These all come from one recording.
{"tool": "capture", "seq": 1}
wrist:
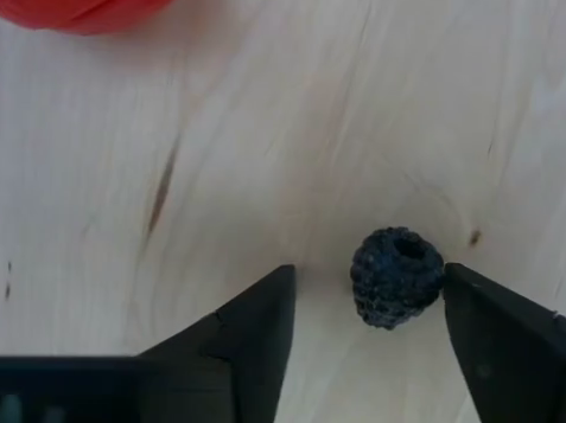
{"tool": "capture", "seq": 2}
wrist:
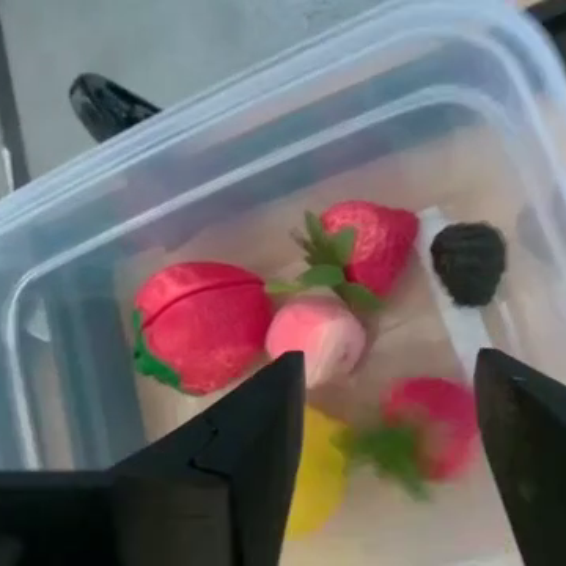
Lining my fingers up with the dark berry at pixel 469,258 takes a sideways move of 3.3cm right.
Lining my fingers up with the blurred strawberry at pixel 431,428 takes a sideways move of 2.2cm right.
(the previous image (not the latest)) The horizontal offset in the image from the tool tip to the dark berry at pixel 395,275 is 0.8cm right.
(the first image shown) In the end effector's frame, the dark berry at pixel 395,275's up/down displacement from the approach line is 0.7cm up.
